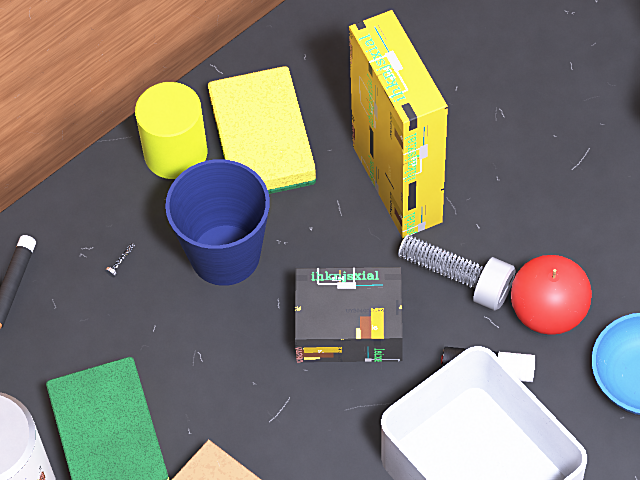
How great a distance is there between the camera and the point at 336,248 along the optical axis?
1.580 metres

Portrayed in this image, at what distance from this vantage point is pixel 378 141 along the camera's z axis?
153.3 centimetres

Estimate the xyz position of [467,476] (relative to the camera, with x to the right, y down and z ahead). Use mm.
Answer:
(110, 177, 1475)

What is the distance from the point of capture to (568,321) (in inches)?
59.06

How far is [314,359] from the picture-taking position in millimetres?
1525

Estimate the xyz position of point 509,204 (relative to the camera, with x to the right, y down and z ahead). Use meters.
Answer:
(0.153, -0.029, 1.595)

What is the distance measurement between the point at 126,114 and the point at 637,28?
66.7 cm

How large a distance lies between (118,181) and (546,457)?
419mm

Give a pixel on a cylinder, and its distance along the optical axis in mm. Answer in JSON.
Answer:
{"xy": [171, 129], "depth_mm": 1562}

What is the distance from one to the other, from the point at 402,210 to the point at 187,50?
0.656 meters

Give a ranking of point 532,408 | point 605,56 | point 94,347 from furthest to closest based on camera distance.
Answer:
1. point 605,56
2. point 94,347
3. point 532,408

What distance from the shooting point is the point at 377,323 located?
1.499m

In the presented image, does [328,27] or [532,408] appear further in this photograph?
[328,27]

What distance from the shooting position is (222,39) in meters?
2.177

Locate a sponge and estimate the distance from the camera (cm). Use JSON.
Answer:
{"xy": [263, 127], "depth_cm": 161.0}

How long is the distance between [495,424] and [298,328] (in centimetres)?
16.6

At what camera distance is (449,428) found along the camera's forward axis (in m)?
1.495

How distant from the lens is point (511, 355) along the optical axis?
1506 millimetres

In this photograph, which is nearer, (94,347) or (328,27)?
(94,347)
